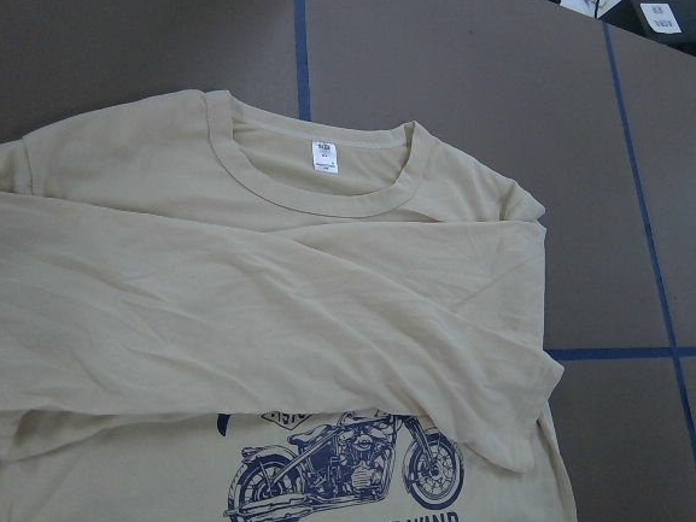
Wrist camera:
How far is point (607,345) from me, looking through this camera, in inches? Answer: Its depth is about 20.6 in.
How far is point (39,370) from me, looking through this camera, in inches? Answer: Its depth is about 12.1 in.
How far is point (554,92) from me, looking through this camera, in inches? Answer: Its depth is about 23.3 in.
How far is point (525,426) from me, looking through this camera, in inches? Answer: Its depth is about 17.6 in.
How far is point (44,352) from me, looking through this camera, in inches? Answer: Its depth is about 12.3 in.
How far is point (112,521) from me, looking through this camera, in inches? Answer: Its depth is about 12.1 in.
